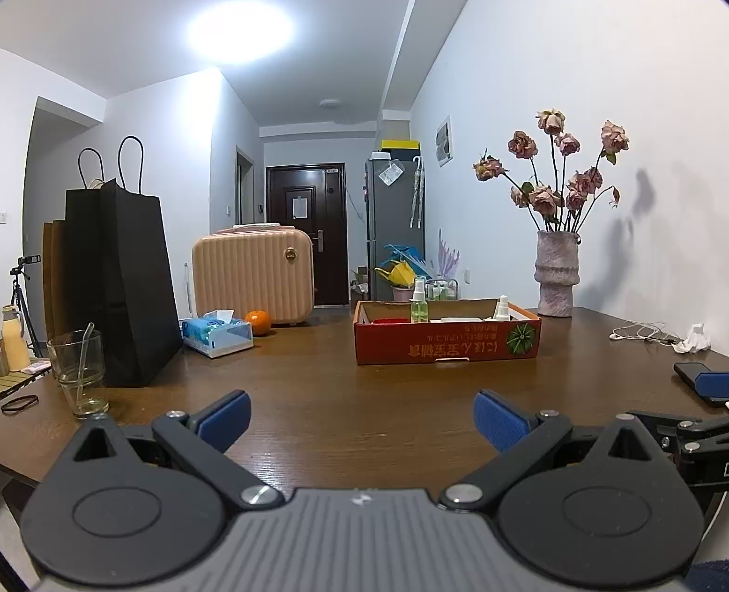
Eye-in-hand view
**Question:** please estimate depth for the spot at pixel column 93, row 267
a. 40.8 cm b. 89.8 cm
**Answer:** a

**Question:** camera to the spot at pixel column 69, row 287 longer than camera to the spot at pixel column 250, row 250?
a. No b. Yes
**Answer:** a

**Question:** Which one is less deep in the scene, the spot at pixel column 645, row 338 or the spot at pixel column 398, row 238?
a. the spot at pixel column 645, row 338 b. the spot at pixel column 398, row 238
**Answer:** a

**Question:** What's the range from the camera to the spot at pixel column 605, row 55?
a. 67.8 cm b. 31.5 cm c. 46.2 cm
**Answer:** a

**Question:** Work out how far the spot at pixel column 386, row 284 is from the camera's viewpoint.
a. 574.0 cm b. 202.5 cm c. 340.9 cm
**Answer:** c

**Question:** Let me check the distance from the spot at pixel column 605, row 55 to the spot at pixel column 93, row 267.
a. 135.6 cm b. 225.8 cm c. 375.7 cm
**Answer:** a

